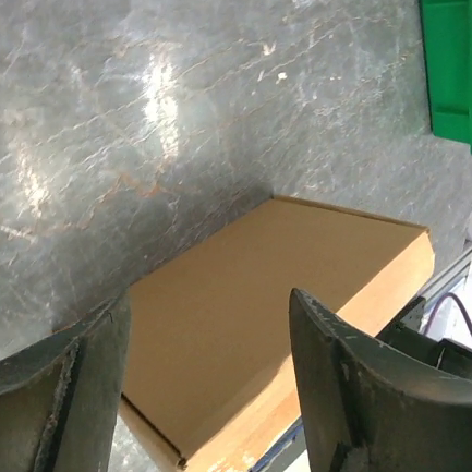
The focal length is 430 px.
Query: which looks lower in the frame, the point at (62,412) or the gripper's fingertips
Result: the point at (62,412)
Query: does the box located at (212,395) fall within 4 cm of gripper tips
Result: no
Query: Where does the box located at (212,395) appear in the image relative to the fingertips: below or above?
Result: below
